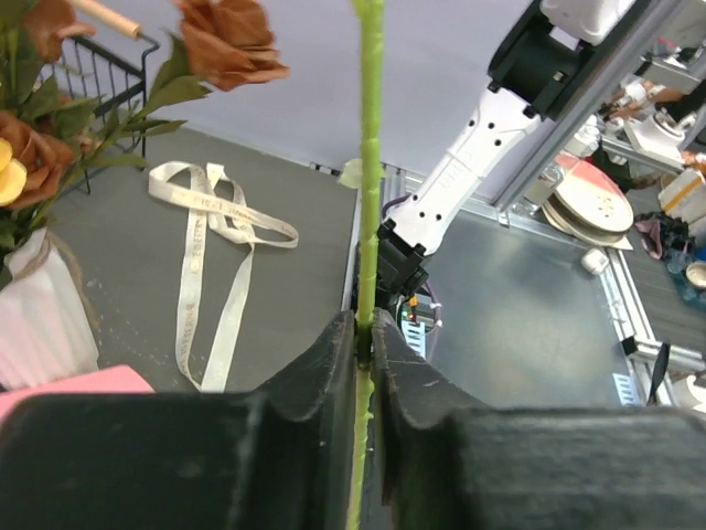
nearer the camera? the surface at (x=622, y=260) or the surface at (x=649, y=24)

It looks like the surface at (x=649, y=24) is nearer.

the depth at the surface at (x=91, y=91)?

Close to 66.1 centimetres.

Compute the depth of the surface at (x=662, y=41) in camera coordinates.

Roughly 75.5 centimetres from the viewpoint.

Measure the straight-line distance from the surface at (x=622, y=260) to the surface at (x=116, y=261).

Roughly 92.9 centimetres in a straight line.

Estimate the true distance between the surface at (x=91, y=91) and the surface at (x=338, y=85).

That's roughly 38.4 centimetres.

